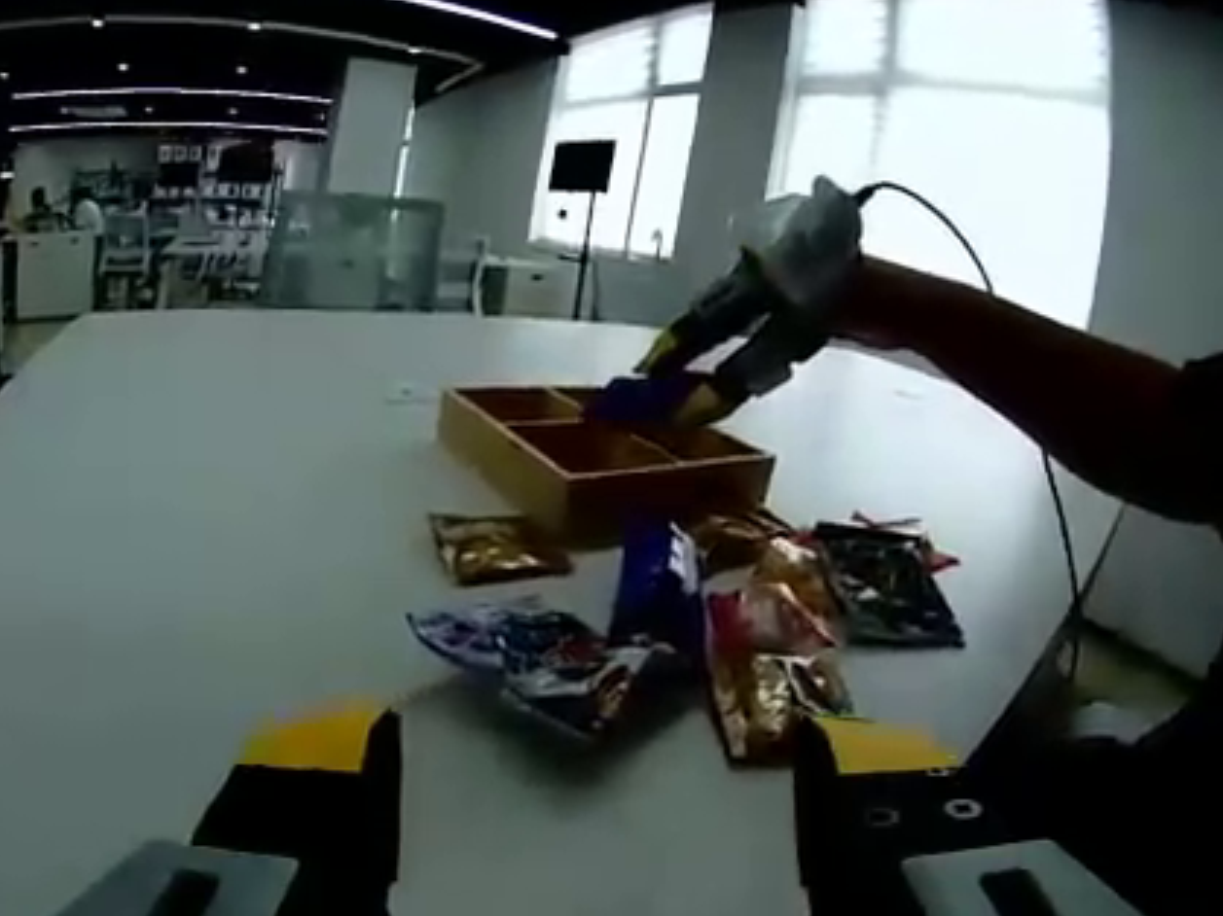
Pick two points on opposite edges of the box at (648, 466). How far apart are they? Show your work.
Actual span ≈ 23.3 cm
Endpoints: (474, 466), (772, 466)
Span in pixels = 772 - 474 = 298 px
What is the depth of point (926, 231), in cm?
231.5
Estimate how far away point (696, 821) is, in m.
0.187
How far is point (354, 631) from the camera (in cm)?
25.9
